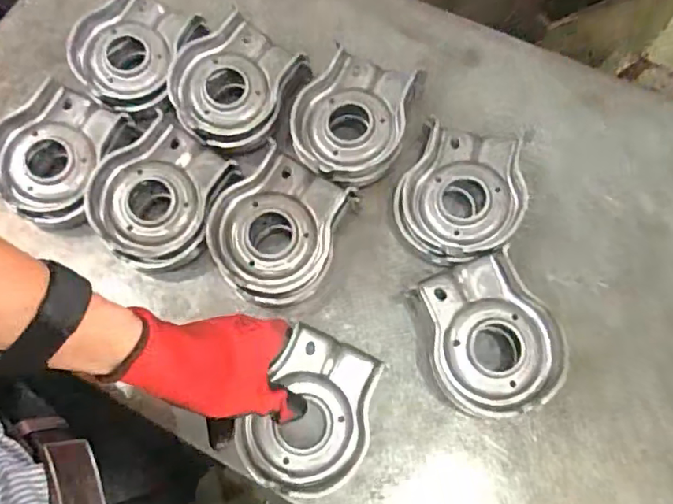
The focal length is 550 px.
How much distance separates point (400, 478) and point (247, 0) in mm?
520

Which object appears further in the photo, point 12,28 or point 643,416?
point 12,28

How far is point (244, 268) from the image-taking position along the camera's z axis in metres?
0.480

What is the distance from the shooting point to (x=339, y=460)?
44.2 cm

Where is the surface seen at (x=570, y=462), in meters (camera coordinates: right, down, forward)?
(0.188, 0.170, 0.447)

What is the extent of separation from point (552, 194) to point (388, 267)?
0.165m

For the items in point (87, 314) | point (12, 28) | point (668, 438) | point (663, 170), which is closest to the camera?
point (87, 314)

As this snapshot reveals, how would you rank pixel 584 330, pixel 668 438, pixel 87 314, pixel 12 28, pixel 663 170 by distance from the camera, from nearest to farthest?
pixel 87 314, pixel 668 438, pixel 584 330, pixel 663 170, pixel 12 28

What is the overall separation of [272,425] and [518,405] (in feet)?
0.635

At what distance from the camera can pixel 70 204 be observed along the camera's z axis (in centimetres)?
50.3

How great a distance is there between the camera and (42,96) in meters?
0.528

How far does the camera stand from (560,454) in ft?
1.475

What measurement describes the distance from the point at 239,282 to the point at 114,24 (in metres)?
0.310

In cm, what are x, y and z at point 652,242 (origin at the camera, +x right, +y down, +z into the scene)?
(28.7, -0.9, 50.3)

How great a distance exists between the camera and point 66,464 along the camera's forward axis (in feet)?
1.051

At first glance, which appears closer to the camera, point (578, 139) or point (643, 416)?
point (643, 416)

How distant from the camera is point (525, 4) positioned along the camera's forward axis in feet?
5.178

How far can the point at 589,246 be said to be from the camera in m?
0.502

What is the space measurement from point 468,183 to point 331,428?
0.803ft

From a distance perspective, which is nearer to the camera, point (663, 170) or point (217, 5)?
point (663, 170)

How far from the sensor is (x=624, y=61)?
0.618 metres

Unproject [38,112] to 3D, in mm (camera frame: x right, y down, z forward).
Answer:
(-286, -134, 531)

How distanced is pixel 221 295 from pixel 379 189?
0.180 meters
